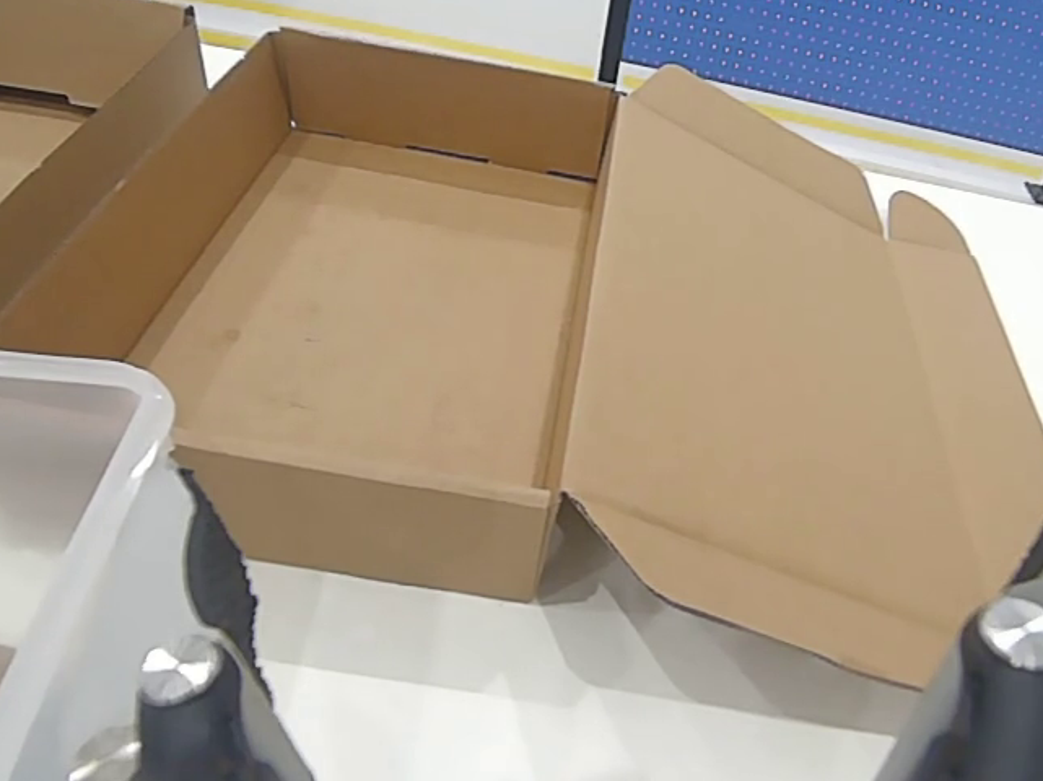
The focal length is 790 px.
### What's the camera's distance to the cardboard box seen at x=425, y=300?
I'd say 41.5 centimetres.

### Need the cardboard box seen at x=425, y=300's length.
About 48.2 centimetres, I think.

